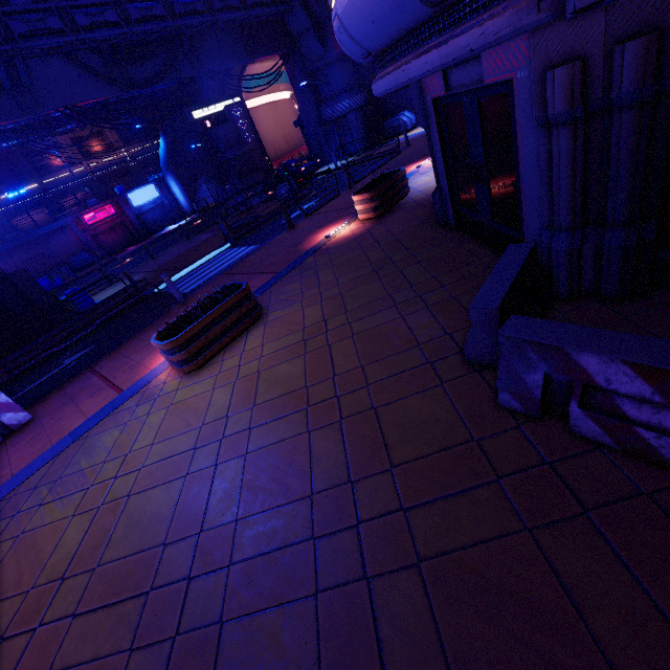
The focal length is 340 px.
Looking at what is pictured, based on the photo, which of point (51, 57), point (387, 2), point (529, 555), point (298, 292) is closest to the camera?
point (529, 555)

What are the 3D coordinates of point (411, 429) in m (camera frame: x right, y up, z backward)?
(0.85, -1.05, -3.72)

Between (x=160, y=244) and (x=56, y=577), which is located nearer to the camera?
(x=56, y=577)

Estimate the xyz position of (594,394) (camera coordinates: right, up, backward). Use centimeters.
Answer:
(214, -49, -277)

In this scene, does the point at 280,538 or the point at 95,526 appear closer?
the point at 280,538

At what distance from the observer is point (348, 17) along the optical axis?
4117mm

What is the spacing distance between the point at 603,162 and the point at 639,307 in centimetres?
170

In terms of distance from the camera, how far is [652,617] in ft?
6.59

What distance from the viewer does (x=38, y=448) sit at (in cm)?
659

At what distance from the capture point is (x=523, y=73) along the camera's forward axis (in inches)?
147

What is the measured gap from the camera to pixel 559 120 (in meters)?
3.49

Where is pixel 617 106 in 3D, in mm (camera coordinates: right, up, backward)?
(2706, 2194, -3213)

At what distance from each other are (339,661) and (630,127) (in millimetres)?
5254

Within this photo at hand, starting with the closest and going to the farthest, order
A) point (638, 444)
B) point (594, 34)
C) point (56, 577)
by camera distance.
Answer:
point (638, 444) → point (594, 34) → point (56, 577)

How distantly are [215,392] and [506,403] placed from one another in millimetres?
4558

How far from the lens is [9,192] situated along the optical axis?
562 inches

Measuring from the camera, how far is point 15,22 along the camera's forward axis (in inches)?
508

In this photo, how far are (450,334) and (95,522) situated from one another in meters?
5.37

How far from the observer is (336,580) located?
9.15 feet

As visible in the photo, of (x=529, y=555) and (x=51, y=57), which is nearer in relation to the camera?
(x=529, y=555)

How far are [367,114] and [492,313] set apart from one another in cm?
2815

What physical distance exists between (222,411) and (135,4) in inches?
841

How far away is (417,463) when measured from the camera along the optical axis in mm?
3371
